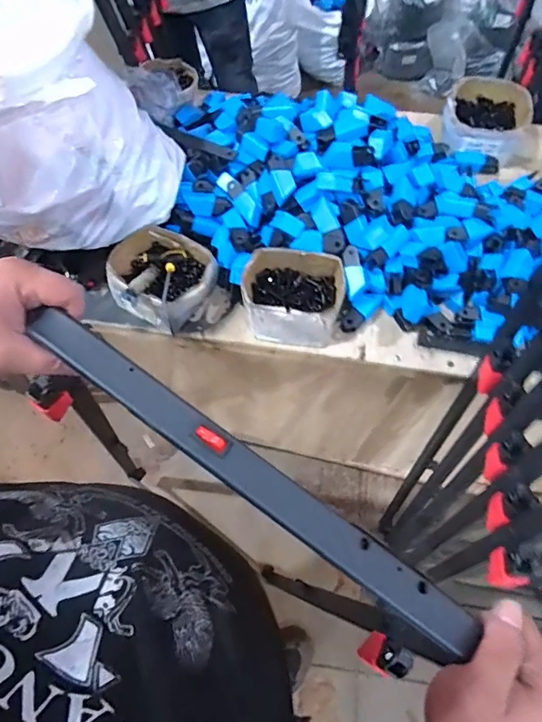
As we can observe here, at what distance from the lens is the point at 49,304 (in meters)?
0.366

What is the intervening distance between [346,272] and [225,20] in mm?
1000

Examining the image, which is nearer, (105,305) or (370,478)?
(105,305)

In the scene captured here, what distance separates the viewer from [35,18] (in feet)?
2.030

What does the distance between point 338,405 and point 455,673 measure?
70.1 cm

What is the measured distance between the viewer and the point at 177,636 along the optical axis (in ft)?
0.918

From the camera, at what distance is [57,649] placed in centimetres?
23.4

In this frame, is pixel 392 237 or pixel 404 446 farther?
pixel 404 446

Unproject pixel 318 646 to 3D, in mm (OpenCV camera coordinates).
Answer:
(121, 727, 1220)

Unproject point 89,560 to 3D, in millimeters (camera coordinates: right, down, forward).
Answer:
(-112, 124, 296)

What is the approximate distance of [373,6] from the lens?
2141 mm

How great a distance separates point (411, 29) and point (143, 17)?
5.160ft

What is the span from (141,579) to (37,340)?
0.620 ft

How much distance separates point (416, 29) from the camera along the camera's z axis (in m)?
2.105

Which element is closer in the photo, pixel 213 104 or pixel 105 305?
pixel 105 305

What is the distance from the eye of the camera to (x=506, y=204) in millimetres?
828

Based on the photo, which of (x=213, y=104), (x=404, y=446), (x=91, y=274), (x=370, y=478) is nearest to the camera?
(x=91, y=274)

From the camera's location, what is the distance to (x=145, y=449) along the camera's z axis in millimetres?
1477

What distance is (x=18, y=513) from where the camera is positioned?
11.51 inches

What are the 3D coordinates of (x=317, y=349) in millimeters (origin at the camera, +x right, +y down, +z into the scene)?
(77, -20, 785)

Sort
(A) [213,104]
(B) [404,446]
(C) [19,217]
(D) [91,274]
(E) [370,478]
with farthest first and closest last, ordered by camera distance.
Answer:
(E) [370,478]
(B) [404,446]
(A) [213,104]
(D) [91,274]
(C) [19,217]

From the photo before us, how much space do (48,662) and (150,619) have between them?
2.42 inches

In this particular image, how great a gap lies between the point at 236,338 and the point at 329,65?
1.990 m
